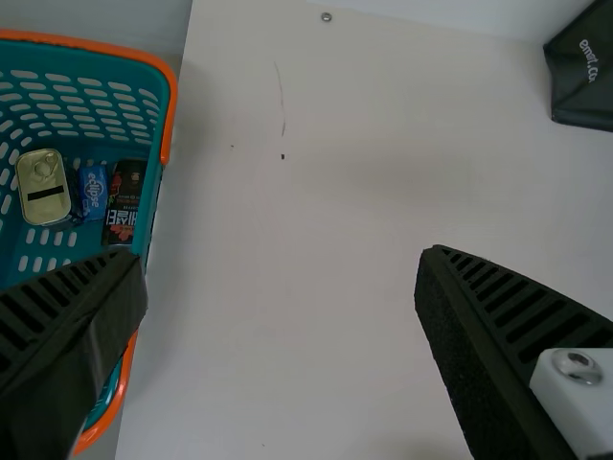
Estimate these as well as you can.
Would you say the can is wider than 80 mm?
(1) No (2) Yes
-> (1) No
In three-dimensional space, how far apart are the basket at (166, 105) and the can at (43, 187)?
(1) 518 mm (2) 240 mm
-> (2) 240 mm
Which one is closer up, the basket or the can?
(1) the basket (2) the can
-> (1) the basket
